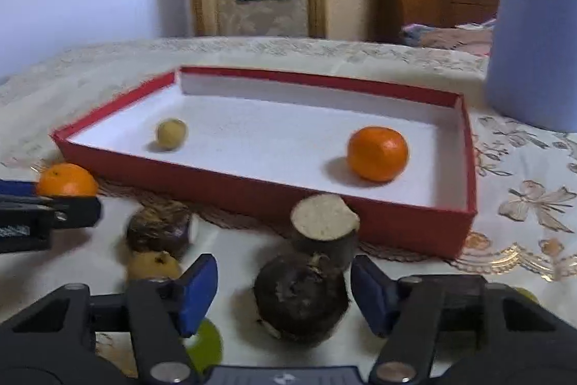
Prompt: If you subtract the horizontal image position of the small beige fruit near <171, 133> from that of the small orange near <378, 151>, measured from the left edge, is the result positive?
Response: yes

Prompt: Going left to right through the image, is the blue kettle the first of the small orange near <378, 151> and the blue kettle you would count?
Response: no

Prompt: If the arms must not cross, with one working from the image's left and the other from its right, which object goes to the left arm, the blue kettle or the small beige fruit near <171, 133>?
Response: the small beige fruit

